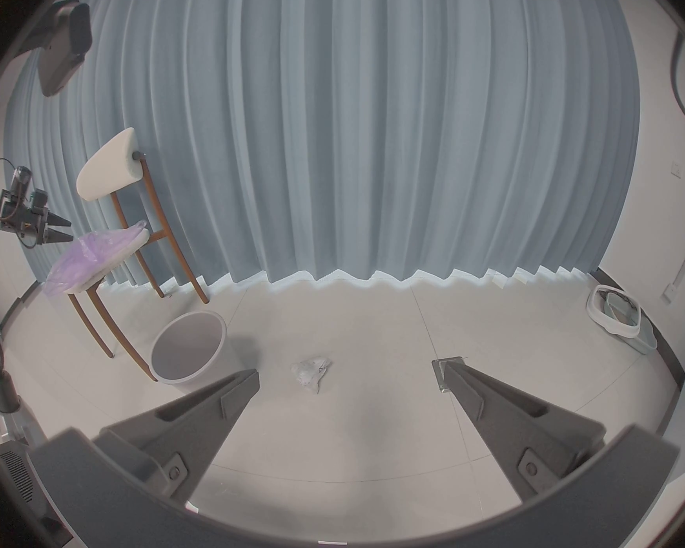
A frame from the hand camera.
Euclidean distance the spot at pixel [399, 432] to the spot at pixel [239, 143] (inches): 39
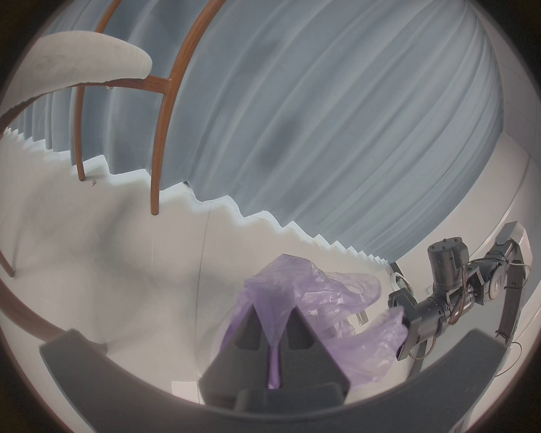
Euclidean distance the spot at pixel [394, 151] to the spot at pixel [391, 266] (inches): 65
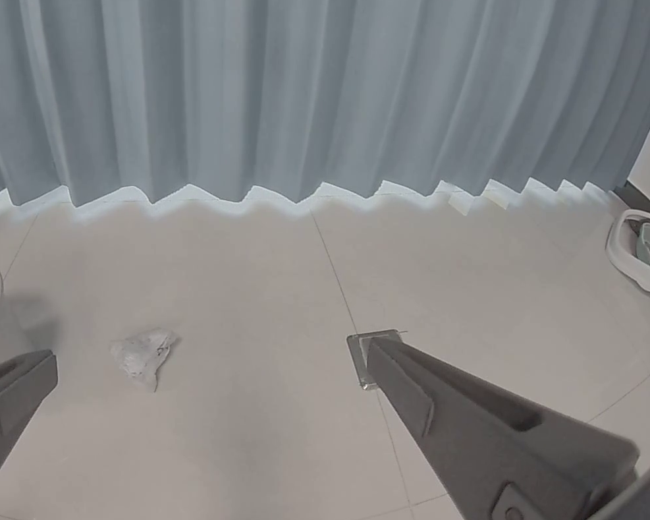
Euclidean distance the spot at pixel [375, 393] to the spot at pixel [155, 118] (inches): 29
